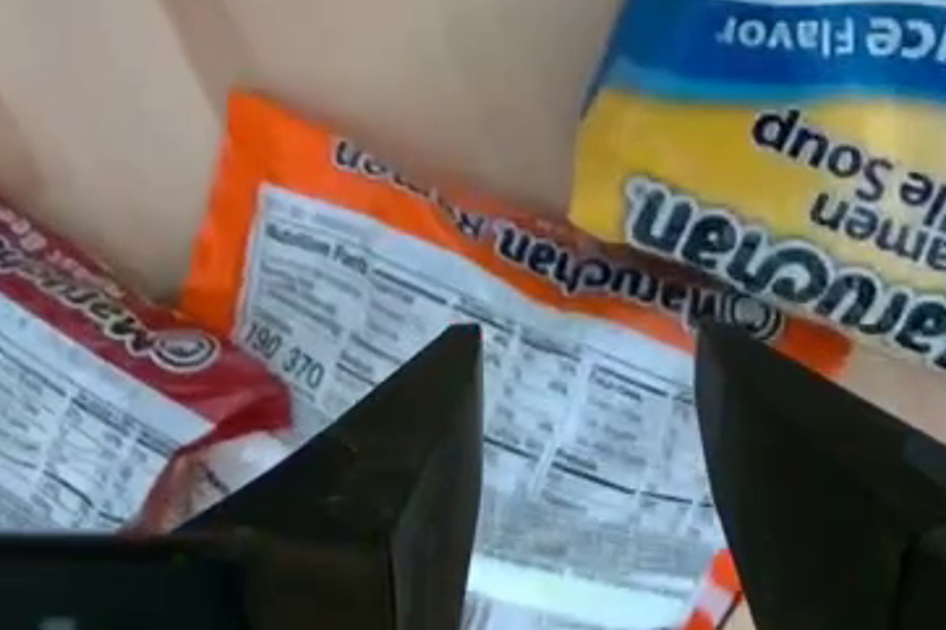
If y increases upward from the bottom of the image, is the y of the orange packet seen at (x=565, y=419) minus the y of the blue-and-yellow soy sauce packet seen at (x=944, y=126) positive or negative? negative
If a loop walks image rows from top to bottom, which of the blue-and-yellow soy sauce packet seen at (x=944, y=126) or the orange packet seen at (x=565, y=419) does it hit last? the orange packet
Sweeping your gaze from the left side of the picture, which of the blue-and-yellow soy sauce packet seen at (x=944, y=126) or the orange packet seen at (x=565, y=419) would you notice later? the blue-and-yellow soy sauce packet
